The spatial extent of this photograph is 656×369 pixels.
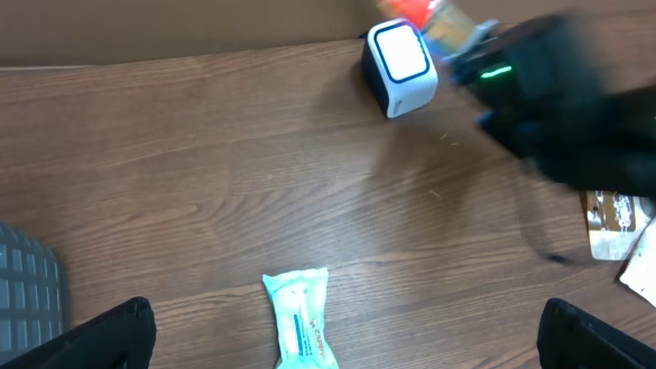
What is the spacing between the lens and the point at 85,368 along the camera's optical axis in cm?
7.2

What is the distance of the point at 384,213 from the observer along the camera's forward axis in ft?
1.76

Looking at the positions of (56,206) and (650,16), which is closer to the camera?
(56,206)

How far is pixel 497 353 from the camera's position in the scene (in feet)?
1.57

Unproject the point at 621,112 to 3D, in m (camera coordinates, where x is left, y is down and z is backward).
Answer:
(-0.206, -0.050, -0.245)

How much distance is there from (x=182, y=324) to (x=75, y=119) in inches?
13.58

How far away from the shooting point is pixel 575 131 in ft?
0.85

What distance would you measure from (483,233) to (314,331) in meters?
0.29

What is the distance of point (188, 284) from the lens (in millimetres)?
483

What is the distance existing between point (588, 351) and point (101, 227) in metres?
0.56

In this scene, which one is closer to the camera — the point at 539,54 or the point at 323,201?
the point at 539,54

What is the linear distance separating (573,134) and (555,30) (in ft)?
0.25

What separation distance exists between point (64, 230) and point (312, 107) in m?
0.39

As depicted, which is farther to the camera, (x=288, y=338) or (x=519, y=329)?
(x=519, y=329)

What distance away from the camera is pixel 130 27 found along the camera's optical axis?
0.55 meters

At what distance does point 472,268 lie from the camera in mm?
518

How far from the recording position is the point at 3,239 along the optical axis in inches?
14.09

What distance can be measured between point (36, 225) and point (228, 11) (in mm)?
399

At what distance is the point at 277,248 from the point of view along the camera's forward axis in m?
0.51

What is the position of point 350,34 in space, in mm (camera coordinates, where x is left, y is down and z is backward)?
(-40, -263, -639)

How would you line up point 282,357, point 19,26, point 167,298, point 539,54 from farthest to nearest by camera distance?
point 19,26, point 167,298, point 282,357, point 539,54

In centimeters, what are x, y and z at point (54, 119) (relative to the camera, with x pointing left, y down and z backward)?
(40.4, -9.6, -55.0)

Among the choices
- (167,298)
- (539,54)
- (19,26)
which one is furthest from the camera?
(19,26)
